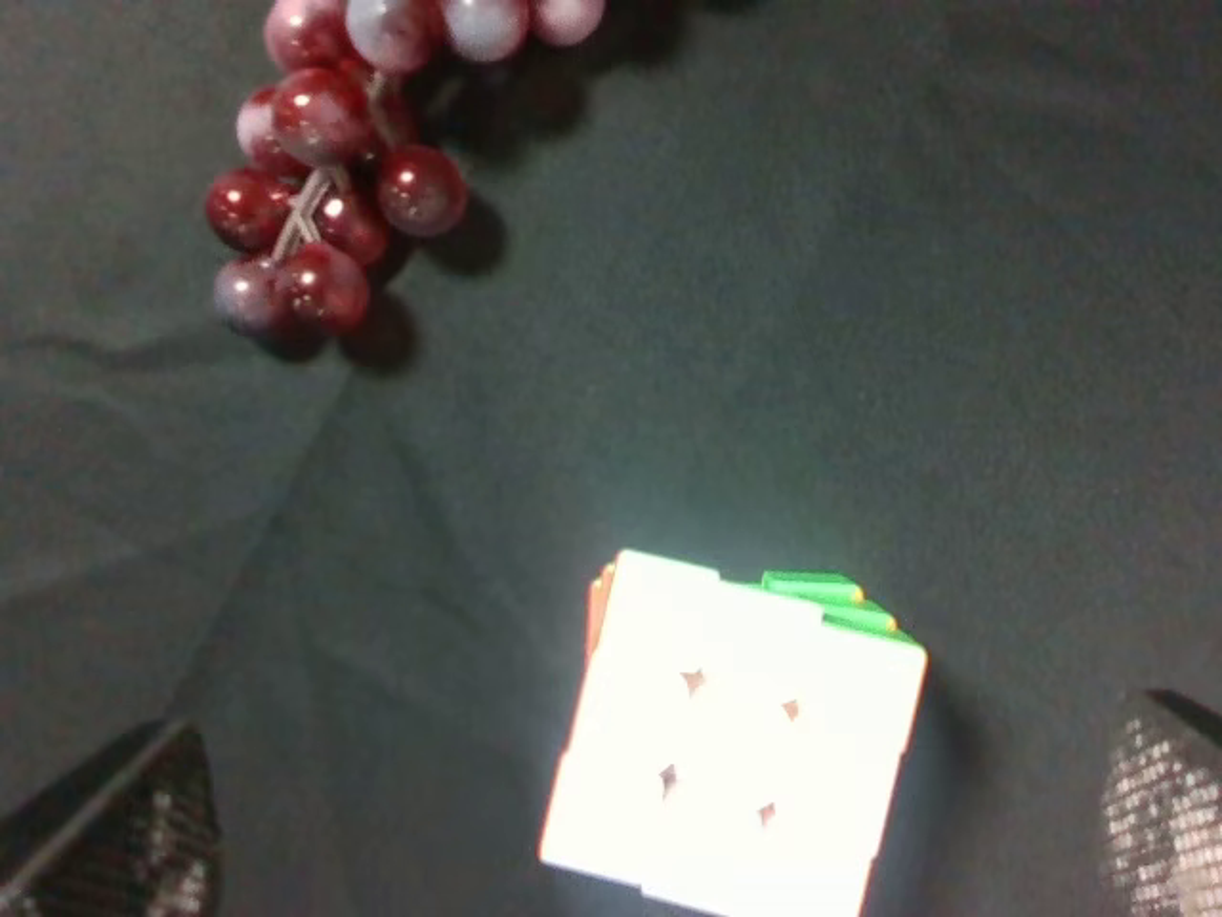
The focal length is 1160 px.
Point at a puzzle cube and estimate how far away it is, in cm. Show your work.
Location: (728, 772)
Opposite edges: (577, 706), (897, 769)
Size in the image = √((897 − 577)² + (769 − 706)²) = 326 px
Physical size ≈ 5.5 cm
Distance from the camera = focal length × physical size / size in the image = 1160 × 5.5 / 326 = 19.6 cm
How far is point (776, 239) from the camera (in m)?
0.25
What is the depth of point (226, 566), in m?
0.26
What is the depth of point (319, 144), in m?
0.22
